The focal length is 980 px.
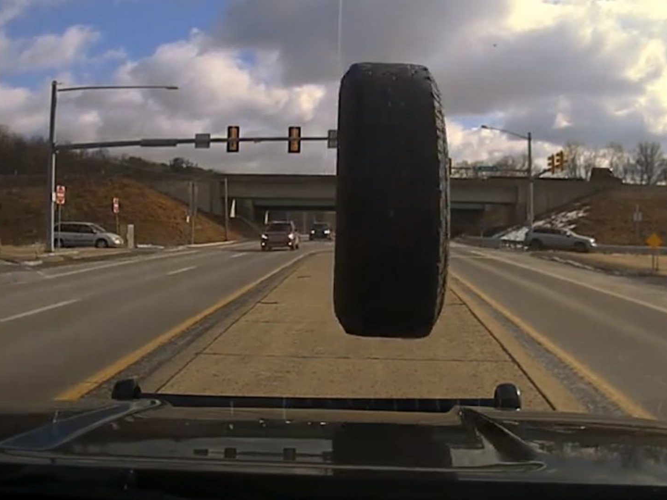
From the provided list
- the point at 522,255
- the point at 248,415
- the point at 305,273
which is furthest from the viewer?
the point at 522,255

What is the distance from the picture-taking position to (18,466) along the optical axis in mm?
2541

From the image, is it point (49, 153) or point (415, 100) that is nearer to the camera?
point (415, 100)

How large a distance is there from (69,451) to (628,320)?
15.6 meters

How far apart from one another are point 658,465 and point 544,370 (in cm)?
799

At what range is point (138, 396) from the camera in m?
5.15

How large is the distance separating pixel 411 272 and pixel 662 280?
93.2 feet

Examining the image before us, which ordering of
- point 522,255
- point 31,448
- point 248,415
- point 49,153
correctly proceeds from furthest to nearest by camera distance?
point 522,255, point 49,153, point 248,415, point 31,448

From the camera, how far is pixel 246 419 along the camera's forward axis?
414cm

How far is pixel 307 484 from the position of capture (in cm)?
246

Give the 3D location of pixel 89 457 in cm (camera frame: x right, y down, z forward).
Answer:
(-68, 58, 274)

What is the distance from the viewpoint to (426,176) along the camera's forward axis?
4.90 metres

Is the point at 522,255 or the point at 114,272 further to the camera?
the point at 522,255

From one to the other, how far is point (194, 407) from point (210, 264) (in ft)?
107

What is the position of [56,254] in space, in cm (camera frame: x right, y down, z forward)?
(-1216, 19, 4313)

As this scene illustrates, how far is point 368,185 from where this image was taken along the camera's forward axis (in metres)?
4.84

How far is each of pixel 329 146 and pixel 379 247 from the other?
110 feet

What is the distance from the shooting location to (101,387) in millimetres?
9121

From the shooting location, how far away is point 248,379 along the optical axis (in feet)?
32.3

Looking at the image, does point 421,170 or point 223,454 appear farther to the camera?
point 421,170

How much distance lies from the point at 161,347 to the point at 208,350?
61 centimetres

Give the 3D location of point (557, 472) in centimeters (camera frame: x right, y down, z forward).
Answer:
(60, 60, 263)

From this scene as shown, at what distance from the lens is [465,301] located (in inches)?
817
